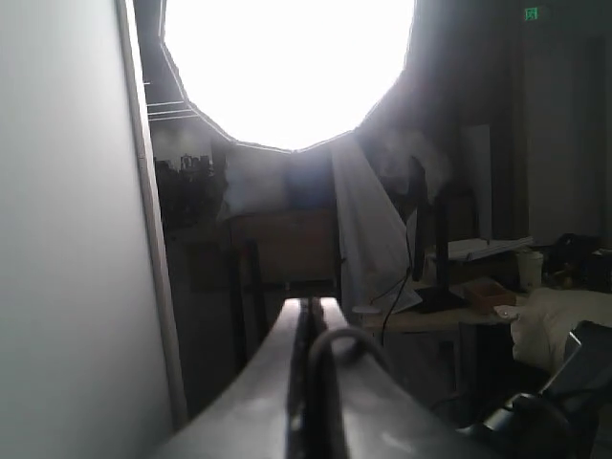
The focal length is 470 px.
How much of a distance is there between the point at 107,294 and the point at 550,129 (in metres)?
3.037

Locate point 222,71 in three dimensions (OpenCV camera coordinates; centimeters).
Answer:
(-32.2, -53.7, 185.0)

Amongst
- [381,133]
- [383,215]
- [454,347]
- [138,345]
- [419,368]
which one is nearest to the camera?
[138,345]

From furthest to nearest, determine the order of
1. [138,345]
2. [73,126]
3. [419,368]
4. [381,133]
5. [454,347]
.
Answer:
[381,133] > [419,368] > [454,347] > [138,345] > [73,126]

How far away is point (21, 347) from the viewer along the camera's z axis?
0.852 meters

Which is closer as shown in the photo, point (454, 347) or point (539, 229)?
point (454, 347)

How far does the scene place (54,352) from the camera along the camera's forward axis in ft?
3.135

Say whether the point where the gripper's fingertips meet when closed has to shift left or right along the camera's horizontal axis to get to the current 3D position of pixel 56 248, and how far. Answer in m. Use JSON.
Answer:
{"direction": "left", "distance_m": 0.517}

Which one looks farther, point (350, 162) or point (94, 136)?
point (350, 162)

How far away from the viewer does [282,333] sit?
0.317 ft

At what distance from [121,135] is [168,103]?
6.495 ft

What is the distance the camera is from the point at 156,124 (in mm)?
3275

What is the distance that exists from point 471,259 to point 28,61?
1778mm

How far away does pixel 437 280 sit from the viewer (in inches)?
77.07

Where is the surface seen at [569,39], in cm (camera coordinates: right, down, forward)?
(174.1, -110.8, 312.5)

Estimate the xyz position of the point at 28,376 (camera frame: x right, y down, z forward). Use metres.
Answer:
(-0.503, 0.306, 0.866)

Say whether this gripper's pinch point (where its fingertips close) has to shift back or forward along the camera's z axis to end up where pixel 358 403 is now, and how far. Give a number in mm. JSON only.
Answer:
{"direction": "back", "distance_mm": 48}

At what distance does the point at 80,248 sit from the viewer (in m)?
1.086

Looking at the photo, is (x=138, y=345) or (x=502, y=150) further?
(x=502, y=150)

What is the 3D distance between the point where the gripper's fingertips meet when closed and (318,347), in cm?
2.8

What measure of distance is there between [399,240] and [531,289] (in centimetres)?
67.3

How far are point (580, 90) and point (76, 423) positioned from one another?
339.0 cm

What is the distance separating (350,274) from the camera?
2.533 meters

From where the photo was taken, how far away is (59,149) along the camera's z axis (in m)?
1.020

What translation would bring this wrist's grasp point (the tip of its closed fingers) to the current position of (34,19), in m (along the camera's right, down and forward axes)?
(-0.540, -0.409, 0.831)

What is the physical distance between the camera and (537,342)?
1342 mm

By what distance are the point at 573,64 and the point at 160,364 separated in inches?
122.60
